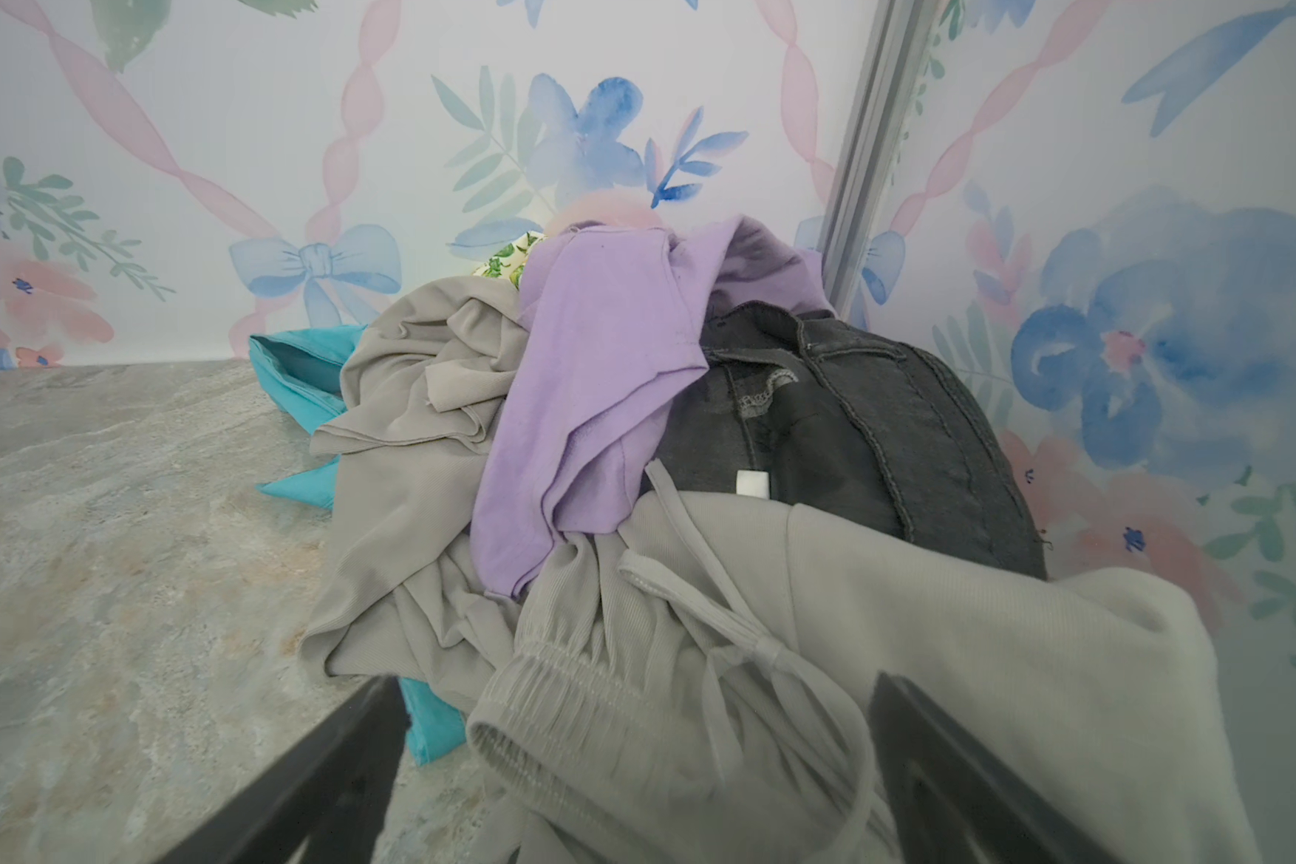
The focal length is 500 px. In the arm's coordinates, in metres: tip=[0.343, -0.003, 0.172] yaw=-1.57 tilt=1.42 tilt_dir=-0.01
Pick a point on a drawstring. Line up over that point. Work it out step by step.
Drawstring: at (766, 650)
Spot straight below the gripper: below the image
Gap right in the image ≈ 0.047 m
Gap up in the image ≈ 0.045 m
Image right, in the arm's axes = (cos(yaw), sin(yaw)) = (cos(-1.57), sin(-1.57)) = (0.001, -1.000)
Image up, in the arm's axes = (-sin(yaw), cos(yaw)) = (1.000, 0.001)
Move = gap right · image right + gap up · image up = 0.047 · (0.001, -1.000) + 0.045 · (1.000, 0.001) = (0.045, -0.047) m
New position = tip + move = (0.343, -0.003) + (0.045, -0.047) = (0.388, -0.050) m
Distance to move = √(0.045² + (-0.047)²) = 0.065 m
Already lined up (within 0.02 m)? 0.065 ≥ 0.02, so no
